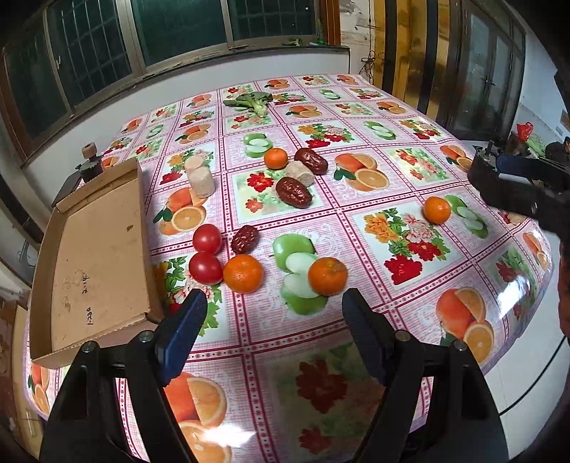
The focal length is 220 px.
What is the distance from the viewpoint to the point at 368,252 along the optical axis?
0.20 meters

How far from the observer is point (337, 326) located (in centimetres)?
16.0

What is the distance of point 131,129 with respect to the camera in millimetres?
539

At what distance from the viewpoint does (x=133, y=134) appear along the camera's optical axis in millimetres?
512

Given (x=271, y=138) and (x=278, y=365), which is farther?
(x=271, y=138)

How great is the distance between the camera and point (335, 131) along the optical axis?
36.2cm

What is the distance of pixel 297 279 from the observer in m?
0.20

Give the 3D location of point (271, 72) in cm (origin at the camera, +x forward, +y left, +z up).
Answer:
(113.6, 1.3, 103.3)

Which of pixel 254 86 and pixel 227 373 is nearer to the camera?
pixel 227 373

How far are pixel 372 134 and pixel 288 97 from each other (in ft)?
0.94

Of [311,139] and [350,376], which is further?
[311,139]

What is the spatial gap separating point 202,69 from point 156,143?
101.0 cm

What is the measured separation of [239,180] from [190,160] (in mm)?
88

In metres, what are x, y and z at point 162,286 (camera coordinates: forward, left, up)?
(0.200, 0.114, -0.054)

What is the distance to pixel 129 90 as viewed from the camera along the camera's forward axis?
0.95 m

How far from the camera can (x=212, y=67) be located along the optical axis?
3.376 ft

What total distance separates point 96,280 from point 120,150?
0.42m

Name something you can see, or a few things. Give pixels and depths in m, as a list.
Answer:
- empty cardboard tray (95,249): 0.231 m
- fruit-print cloth (410,149): 0.317 m
